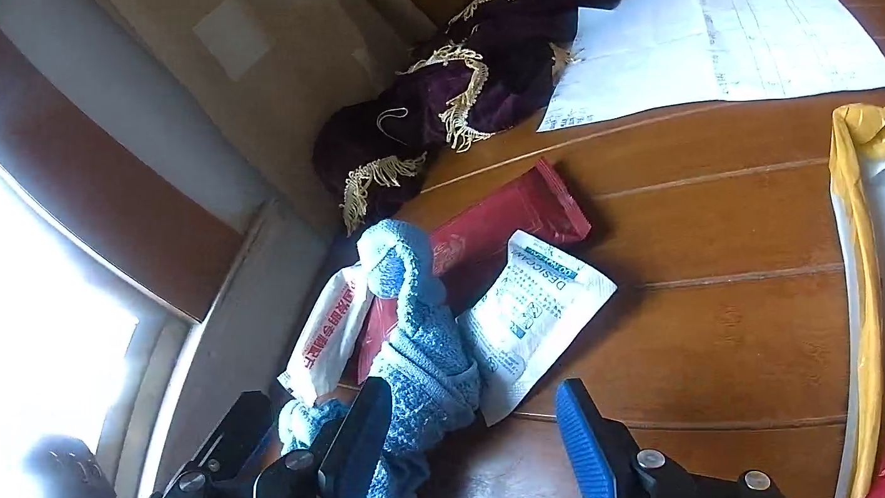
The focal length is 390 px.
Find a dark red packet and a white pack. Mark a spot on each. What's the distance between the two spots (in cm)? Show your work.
Dark red packet: pixel (535, 203), depth ~ 21.6 cm
White pack: pixel (546, 293), depth ~ 16.5 cm
Offset in the image plane ~ 5.1 cm
Depth offset = 21.6 - 16.5 = 5.1 cm
Total distance = sqrt(offset in the image plane**2 + depth offset**2) = sqrt(5.1**2 + 5.1**2) = 7.2 cm
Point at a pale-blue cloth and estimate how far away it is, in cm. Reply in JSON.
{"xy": [431, 375], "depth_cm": 16.6}
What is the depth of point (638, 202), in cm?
19.3
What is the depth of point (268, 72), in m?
0.315
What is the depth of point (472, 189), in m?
0.301
